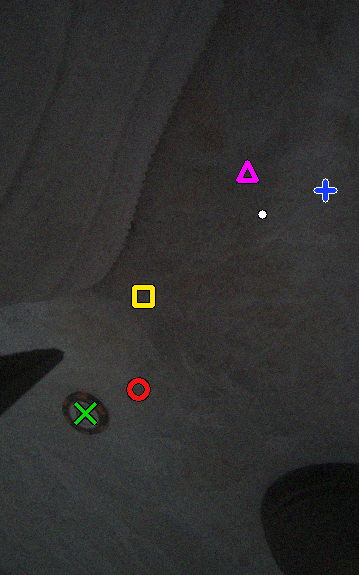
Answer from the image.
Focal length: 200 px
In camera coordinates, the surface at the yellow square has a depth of 142 mm.
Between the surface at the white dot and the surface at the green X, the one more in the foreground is the surface at the white dot.
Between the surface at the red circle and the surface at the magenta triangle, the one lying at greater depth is the surface at the red circle.
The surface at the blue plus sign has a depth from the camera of 106 mm.
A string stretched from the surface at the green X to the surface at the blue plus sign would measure 231 mm.
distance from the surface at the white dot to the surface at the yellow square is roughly 87 mm
